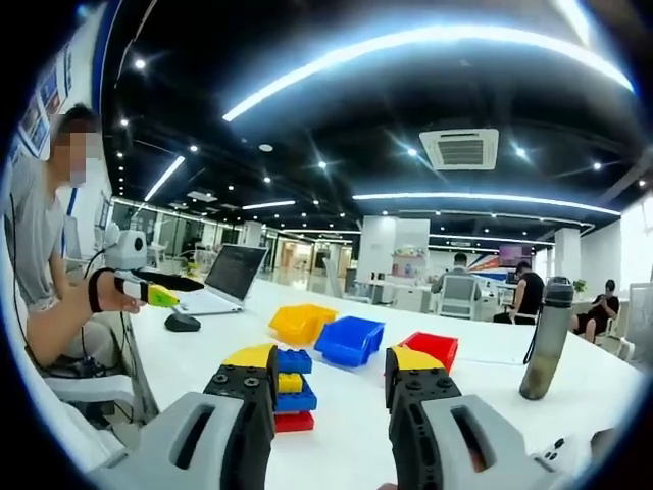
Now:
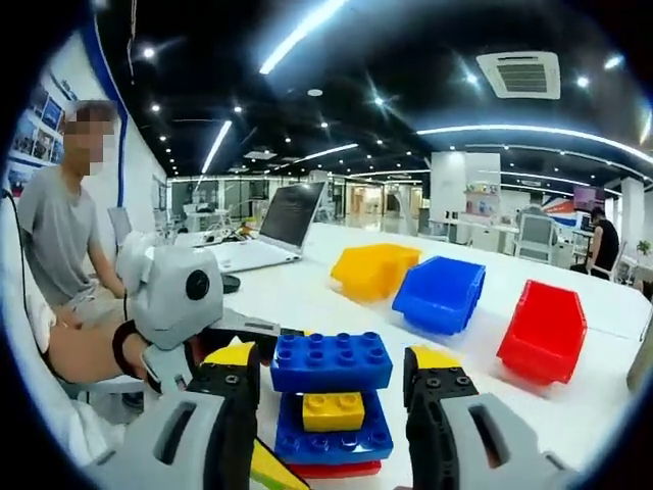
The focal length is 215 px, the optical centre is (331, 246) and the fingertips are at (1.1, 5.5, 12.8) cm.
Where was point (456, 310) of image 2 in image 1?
[358, 351]
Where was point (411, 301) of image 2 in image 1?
[327, 344]
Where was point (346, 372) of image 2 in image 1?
[294, 363]
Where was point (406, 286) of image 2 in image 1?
[324, 334]
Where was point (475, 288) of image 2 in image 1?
[370, 337]
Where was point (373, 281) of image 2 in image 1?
[302, 331]
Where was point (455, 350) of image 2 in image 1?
[360, 376]
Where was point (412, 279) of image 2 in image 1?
[329, 330]
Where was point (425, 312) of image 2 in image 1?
[337, 352]
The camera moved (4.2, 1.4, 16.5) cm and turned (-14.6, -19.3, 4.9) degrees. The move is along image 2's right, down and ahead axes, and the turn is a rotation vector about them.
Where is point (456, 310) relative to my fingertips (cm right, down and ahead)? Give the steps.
In image 1: (358, 351)
Lens distortion: too large to triangulate
Depth by eye ≈ 24.6 cm
Right of the camera ≈ 16.9 cm
Down from the camera ≈ 8.7 cm
Offset = (right, down, depth) − fingertips = (16.9, 8.7, 24.6) − (1.1, 5.5, 12.8) = (15.8, 3.2, 11.8) cm
If I closed now, would that point be between the fingertips? no
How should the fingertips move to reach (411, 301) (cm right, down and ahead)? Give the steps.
In image 1: (327, 344)
Lens distortion: too large to triangulate
Depth by eye ≈ 29.2 cm
Right of the camera ≈ 11.8 cm
Down from the camera ≈ 8.0 cm
Offset = (right, down, depth) − fingertips = (11.8, 8.0, 29.2) − (1.1, 5.5, 12.8) = (10.7, 2.5, 16.4) cm
If I closed now, would that point be between the fingertips? no
